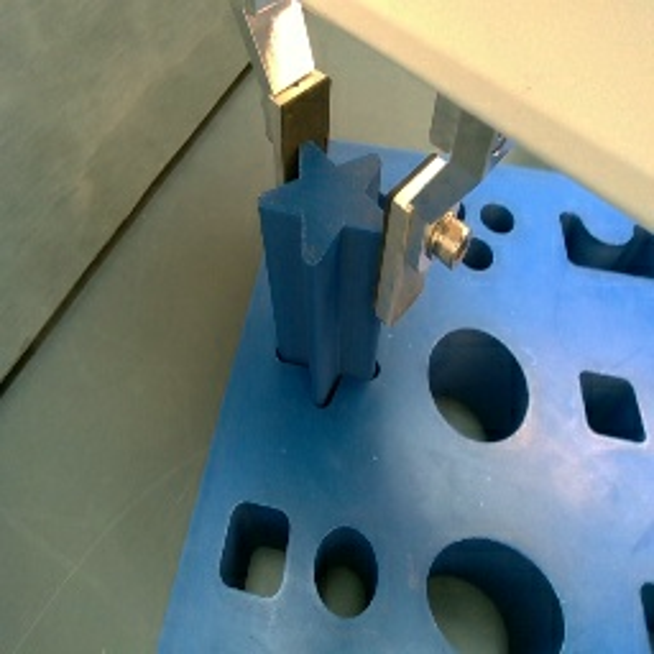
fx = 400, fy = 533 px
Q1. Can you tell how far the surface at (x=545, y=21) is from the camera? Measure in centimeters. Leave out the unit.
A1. 6.9

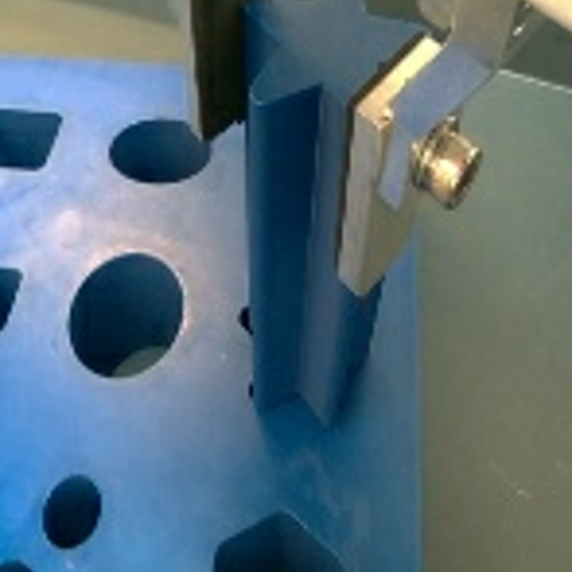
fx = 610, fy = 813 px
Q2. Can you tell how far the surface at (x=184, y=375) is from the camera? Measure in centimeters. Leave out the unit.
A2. 21.2

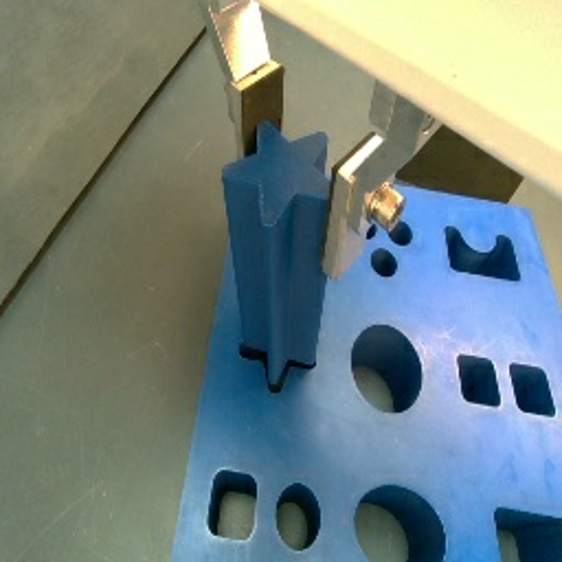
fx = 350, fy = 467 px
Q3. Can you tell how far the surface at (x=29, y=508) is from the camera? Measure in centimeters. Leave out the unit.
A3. 21.0

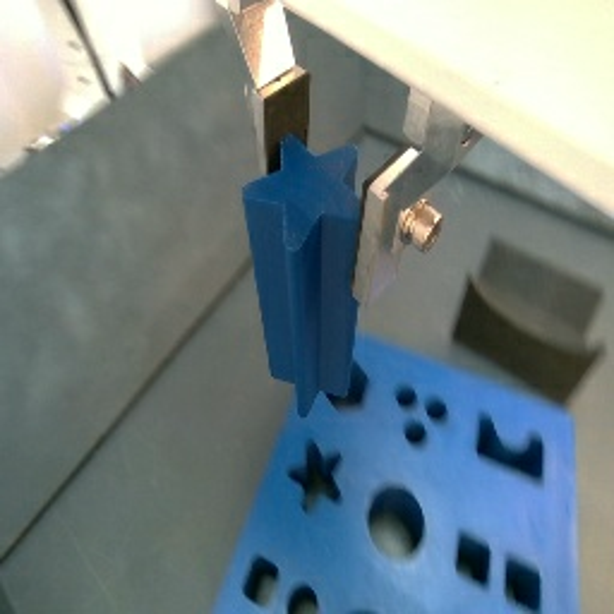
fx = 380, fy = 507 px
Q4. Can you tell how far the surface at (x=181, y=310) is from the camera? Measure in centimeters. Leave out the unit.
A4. 44.0

